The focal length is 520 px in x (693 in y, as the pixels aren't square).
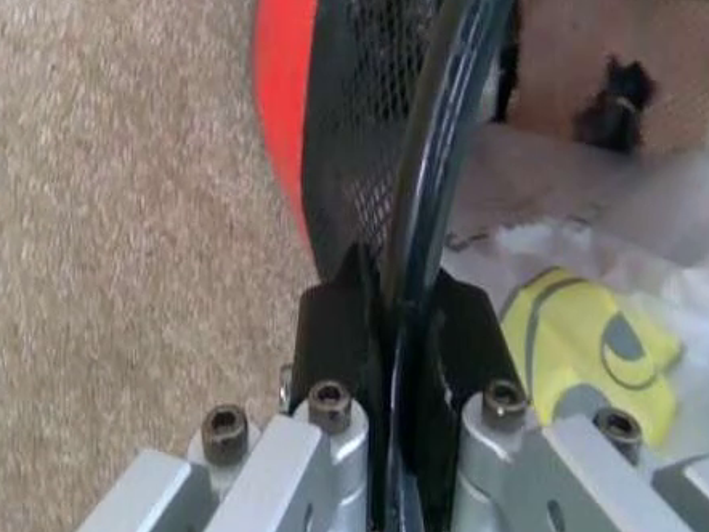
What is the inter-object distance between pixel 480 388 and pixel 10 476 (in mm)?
348

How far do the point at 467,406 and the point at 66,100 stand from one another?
1.027ft

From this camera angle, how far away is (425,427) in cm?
10.8

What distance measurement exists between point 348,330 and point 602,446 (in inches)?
2.03

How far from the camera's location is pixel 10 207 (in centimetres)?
31.2

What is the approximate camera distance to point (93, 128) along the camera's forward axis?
326 mm

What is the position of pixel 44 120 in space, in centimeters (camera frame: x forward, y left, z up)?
(31.4, 19.0, 6.7)

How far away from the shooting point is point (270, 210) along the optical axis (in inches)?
15.07

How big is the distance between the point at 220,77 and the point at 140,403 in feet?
0.583

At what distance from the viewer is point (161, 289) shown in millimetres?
356

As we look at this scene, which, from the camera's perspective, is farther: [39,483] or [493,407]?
[39,483]

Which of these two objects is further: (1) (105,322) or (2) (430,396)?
(1) (105,322)

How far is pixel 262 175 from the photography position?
37.7 cm

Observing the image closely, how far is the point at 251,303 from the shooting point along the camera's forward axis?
1.262ft

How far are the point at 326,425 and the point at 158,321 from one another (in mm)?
297

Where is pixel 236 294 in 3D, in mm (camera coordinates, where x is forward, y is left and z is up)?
(379, 86, -16)

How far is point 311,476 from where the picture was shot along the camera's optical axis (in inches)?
3.10

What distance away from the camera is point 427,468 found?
0.108 m

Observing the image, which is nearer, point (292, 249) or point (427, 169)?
point (427, 169)

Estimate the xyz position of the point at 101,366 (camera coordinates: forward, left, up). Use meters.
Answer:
(0.345, 0.170, -0.051)

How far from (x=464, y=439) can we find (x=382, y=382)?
2.2cm
